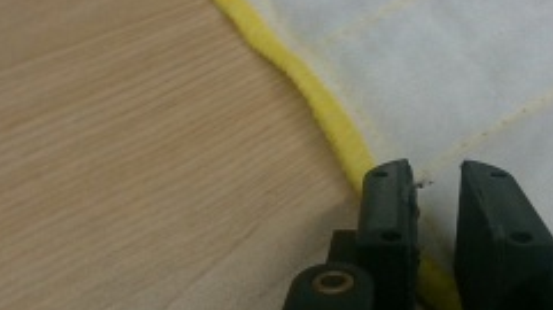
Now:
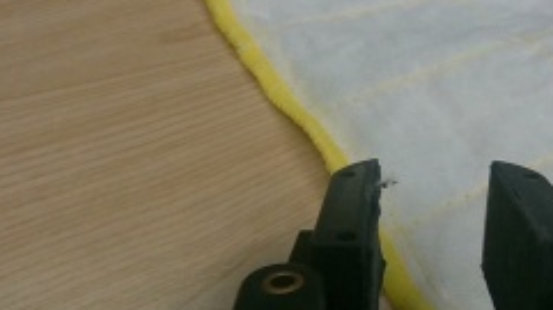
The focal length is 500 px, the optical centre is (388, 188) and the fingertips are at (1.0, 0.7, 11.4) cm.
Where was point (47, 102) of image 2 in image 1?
[36, 69]
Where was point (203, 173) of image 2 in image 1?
[202, 132]
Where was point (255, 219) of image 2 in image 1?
[265, 179]
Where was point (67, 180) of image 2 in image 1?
[62, 153]
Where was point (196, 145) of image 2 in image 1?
[191, 102]
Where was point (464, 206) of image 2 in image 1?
[481, 146]
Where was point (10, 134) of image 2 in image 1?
[1, 108]
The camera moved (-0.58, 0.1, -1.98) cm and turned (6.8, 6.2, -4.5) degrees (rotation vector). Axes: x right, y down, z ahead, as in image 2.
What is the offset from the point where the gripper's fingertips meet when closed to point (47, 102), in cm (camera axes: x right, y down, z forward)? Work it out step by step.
In image 1: (36, 69)
Lens distortion: small
With the camera's turn undone = (36, 69) rotated by (-6.8, -6.2, 4.5) degrees = (-32, 92)
Shift in x = -32 - 47 = -79 px
Pixels from centre = -32 - 388 = -420 px
Depth = (focal length * move right - pixels from centre * move ahead) / shift = (500 * (-0.58) - (-420) * (-1.98)) / (-79) = (-290 - 831.6) / (-79) = -1121.6 / (-79) = 14.2 cm
Right of the camera = (x - centre x) * depth / focal length = (47 - 388) * 14.2 / 500 = -9.7 cm
Down from the camera = (y - centre y) * depth / focal length = (102 - 188) * 14.2 / 500 = -2.4 cm
Offset = (right, down, depth) - fingertips = (-9.7, -2.4, 14.2) - (1.0, 0.7, 11.4) = (-10.7, -3.1, 2.8) cm
Would closing now pinch that exact spot? no
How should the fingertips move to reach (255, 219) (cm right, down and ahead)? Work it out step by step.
In image 1: (265, 179)
Lens distortion: small
With the camera's turn undone = (265, 179) rotated by (-6.8, -6.2, 4.5) degrees = (204, 227)
Shift in x = 204 - 255 = -51 px
Pixels from centre = 204 - 388 = -184 px
Depth = (focal length * move right - pixels from centre * move ahead) / shift = (500 * (-0.58) - (-184) * (-1.98)) / (-51) = (-290 - 364.32) / (-51) = -654.32 / (-51) = 12.8 cm
Right of the camera = (x - centre x) * depth / focal length = (255 - 388) * 12.8 / 500 = -3.4 cm
Down from the camera = (y - centre y) * depth / focal length = (219 - 188) * 12.8 / 500 = 0.8 cm
Offset = (right, down, depth) - fingertips = (-3.4, 0.8, 12.8) - (1.0, 0.7, 11.4) = (-4.4, 0.1, 1.4) cm
Would closing now pinch that exact spot? maybe
